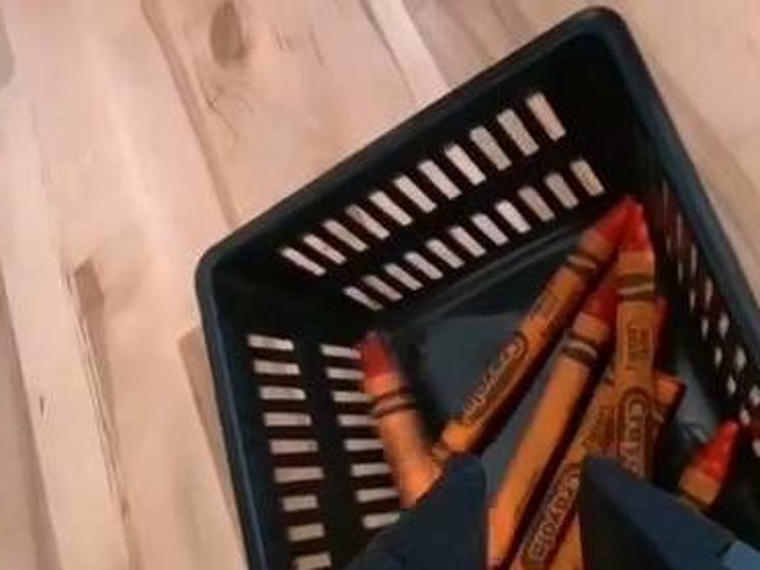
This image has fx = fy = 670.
> Does reaching the orange crayon at (590, 331) mean moving the hand left or right?
right
> how far left or right do the fingers have to go to be in line with the black basket at (420, 238)
Answer in mm. Positive means right.
-25
> Looking at the wrist camera feed, what's the up/down separation between the orange crayon at (590, 331) and the gripper's pointing line (mm)? Count down as positive.
-7
> If I'm looking through this camera, how far away is the orange crayon at (590, 331) (mm)?
162
> What's the vertical misalignment between the gripper heading and the black basket at (420, 238), seen in the wrist cam (mm)? Use signs: + is down.
-27
